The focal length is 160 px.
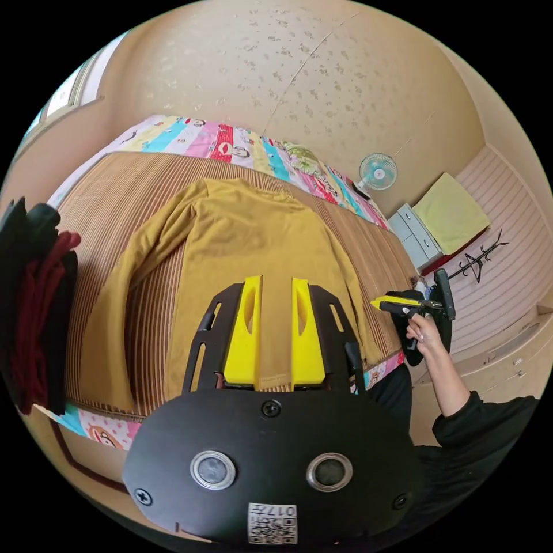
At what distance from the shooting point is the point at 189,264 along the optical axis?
0.303 m

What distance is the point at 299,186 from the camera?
0.785m

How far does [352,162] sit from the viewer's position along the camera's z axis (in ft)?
4.386

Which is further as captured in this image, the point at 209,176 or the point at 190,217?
the point at 209,176

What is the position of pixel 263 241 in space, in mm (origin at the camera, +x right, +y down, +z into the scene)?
(-41, -106, 419)

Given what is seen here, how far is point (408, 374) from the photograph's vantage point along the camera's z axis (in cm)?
49.2

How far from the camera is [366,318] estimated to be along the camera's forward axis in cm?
50.2

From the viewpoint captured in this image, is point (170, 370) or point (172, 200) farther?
point (172, 200)

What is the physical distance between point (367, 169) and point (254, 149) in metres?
1.095

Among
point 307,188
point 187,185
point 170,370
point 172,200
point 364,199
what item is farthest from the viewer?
point 364,199

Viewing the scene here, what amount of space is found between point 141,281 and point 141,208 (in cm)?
23.2

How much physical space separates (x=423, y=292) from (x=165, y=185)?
120.0 centimetres

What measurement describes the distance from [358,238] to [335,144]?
114.2 centimetres

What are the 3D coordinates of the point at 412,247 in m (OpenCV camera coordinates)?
(1.855, -0.472, 1.772)

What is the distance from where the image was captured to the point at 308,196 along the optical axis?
774 mm

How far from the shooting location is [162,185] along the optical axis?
381mm

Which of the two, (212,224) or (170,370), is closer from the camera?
(170,370)

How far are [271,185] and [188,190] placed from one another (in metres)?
0.391

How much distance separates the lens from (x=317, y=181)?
0.998 meters

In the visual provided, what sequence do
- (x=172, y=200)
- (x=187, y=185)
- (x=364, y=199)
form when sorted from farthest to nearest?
(x=364, y=199), (x=187, y=185), (x=172, y=200)

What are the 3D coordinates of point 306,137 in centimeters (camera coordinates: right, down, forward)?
(24.1, -127.7, 109.2)

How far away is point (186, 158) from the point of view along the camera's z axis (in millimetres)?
498

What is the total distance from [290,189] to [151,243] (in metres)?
0.659
